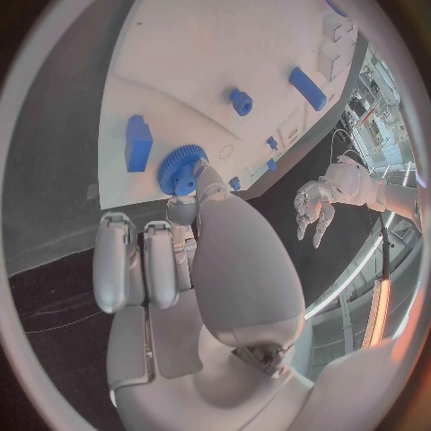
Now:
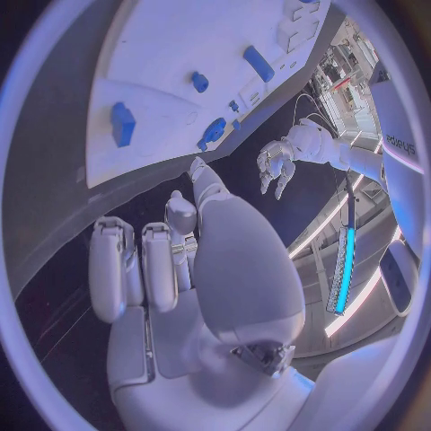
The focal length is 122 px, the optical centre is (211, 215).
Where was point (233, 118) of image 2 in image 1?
[268, 157]
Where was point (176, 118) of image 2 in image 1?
[209, 148]
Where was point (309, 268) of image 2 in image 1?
[335, 323]
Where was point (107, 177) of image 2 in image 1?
[125, 200]
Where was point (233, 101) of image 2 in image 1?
[271, 138]
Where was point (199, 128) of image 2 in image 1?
[234, 164]
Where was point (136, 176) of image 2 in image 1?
[161, 205]
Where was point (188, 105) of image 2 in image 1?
[223, 134]
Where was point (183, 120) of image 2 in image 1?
[217, 152]
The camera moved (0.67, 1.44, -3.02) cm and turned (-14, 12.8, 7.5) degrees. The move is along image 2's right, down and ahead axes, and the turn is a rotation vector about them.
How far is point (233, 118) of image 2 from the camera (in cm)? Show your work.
In image 1: (268, 157)
Lens distortion: too large to triangulate
Depth by eye ≈ 28.5 cm
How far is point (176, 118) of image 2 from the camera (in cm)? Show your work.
In image 1: (209, 148)
Lens distortion: too large to triangulate
Depth by eye ≈ 14.7 cm
